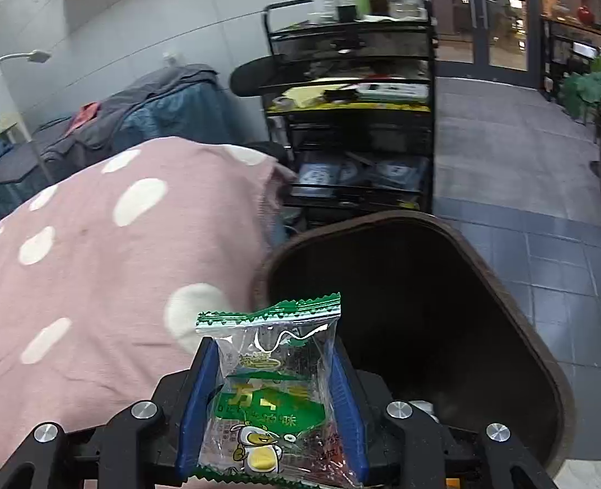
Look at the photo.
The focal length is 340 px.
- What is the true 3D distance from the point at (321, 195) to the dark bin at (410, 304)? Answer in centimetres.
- roughly 41.0 centimetres
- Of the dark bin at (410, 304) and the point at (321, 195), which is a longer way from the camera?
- The point at (321, 195) is farther.
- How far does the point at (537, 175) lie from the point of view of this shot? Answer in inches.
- About 67.2 inches from the camera.
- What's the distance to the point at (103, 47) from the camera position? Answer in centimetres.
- 132.6 centimetres or so.
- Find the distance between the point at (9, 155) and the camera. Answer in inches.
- 59.2 inches or so.
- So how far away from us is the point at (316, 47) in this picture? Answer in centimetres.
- Estimated at 64.0 centimetres.
